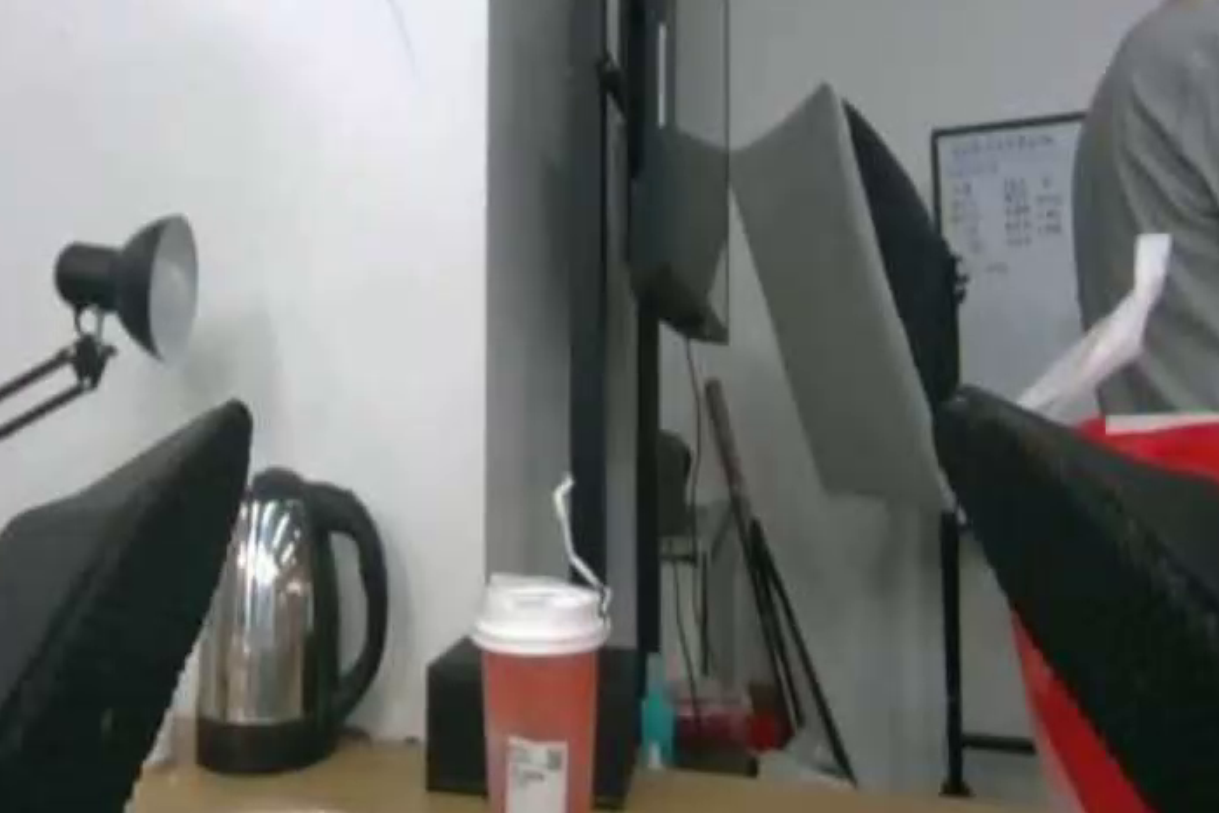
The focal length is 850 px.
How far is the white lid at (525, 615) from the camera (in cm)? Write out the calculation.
Actual size ≈ 8.3 cm
Edge pixels: (482, 612), (607, 622)
Size in pixels = √((607 − 482)² + (622 − 612)²) = 125 px
Distance from the camera = focal length × actual size ÷ size in pixels = 850 × 8.3 ÷ 125 = 56.4 cm
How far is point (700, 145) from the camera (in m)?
1.19
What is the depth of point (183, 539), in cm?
10.2
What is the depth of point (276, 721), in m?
0.90
